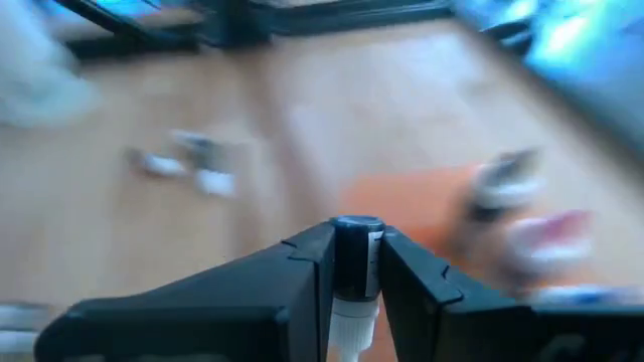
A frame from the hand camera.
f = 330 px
The depth at the spot at pixel (319, 216) is 301 millimetres.
Of the two, the spot at pixel (462, 276) and the spot at pixel (111, 107), the farther is the spot at pixel (111, 107).
Along the optical axis, the spot at pixel (150, 44) is offset behind the spot at pixel (149, 333) by 440 millimetres.
The spot at pixel (68, 21) lies at a distance from the spot at pixel (43, 135) of about 248 millimetres.
Between the spot at pixel (68, 21) and the spot at pixel (43, 135), the more distant from the lens is the spot at pixel (68, 21).
The spot at pixel (319, 216) and the spot at pixel (462, 276) are 234 millimetres apart.
The distance of the spot at pixel (111, 107) from the spot at pixel (149, 333) is about 456 millimetres.
